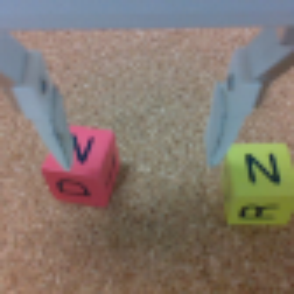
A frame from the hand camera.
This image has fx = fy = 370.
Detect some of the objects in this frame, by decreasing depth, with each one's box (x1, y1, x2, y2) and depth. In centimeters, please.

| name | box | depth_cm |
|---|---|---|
| red letter cube | [42, 126, 119, 206] | 20.7 |
| yellow letter cube | [220, 144, 294, 224] | 19.9 |

